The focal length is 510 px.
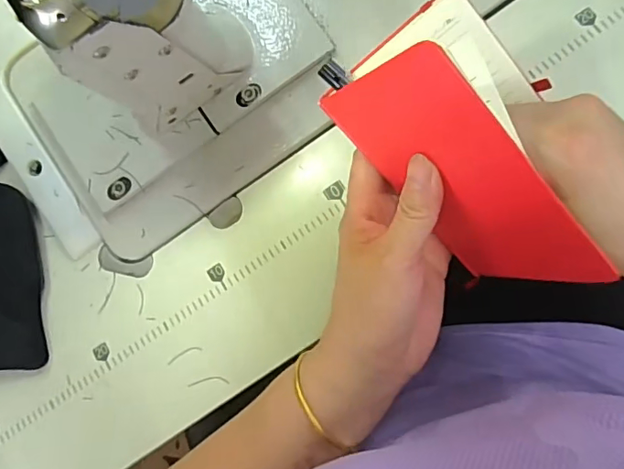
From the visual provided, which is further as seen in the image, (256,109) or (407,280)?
(256,109)

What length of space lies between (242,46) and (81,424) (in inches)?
11.23

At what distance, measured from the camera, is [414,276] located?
26.1 cm

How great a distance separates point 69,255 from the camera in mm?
375

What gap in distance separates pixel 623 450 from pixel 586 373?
0.681ft

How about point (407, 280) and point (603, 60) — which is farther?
point (603, 60)

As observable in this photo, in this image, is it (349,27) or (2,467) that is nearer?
(349,27)

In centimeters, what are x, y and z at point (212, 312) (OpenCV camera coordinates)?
(-6.9, 5.2, 35.8)

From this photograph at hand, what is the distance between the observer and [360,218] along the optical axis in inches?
11.22

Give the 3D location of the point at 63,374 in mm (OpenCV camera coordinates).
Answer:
(-177, 97, 373)

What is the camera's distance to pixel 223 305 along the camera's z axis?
357mm

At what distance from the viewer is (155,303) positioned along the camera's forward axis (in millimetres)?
365

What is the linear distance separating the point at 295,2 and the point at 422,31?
12.2 centimetres

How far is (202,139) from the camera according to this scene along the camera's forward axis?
0.352 metres

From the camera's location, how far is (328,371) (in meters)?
0.280

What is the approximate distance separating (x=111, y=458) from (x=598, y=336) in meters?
0.364

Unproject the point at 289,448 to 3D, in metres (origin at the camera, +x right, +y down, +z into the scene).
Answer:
(-0.013, 0.114, 0.292)

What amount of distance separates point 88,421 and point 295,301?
0.554ft

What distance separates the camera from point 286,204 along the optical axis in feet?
1.163

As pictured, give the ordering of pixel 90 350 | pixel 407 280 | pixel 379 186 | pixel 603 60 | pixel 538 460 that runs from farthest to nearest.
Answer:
pixel 90 350
pixel 603 60
pixel 379 186
pixel 407 280
pixel 538 460

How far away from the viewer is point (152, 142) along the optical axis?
13.82 inches

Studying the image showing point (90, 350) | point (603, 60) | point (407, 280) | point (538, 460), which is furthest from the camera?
point (90, 350)

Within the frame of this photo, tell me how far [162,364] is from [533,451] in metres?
0.239
